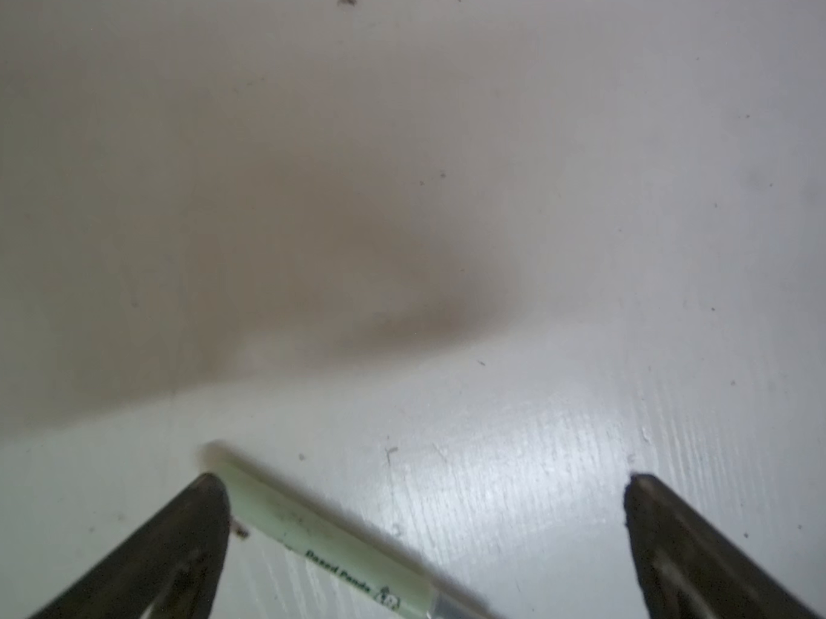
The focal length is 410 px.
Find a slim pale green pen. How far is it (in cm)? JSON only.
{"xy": [396, 584], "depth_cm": 13.8}
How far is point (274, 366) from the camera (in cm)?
12.6
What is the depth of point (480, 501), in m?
0.140
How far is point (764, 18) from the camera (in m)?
0.139
